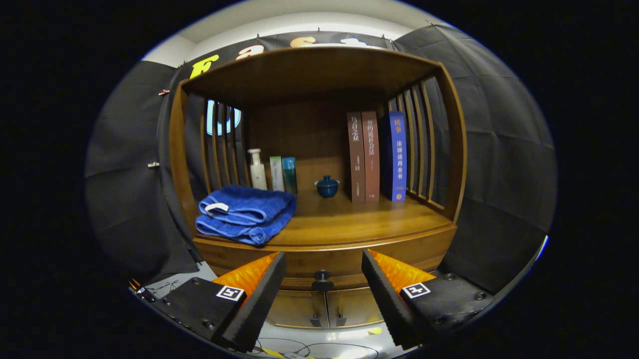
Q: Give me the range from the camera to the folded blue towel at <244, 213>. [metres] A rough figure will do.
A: The camera is 0.27 metres from the folded blue towel at <244, 213>.
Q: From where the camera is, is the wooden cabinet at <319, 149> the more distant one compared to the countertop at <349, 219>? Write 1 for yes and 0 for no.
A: 1
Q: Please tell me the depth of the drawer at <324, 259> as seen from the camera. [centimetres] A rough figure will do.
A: I'd estimate 25 centimetres.
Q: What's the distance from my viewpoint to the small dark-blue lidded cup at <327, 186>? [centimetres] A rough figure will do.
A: Around 45 centimetres.
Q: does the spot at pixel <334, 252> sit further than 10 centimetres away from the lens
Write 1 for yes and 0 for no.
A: 1
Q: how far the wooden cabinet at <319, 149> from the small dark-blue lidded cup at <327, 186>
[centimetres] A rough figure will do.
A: It's about 18 centimetres.
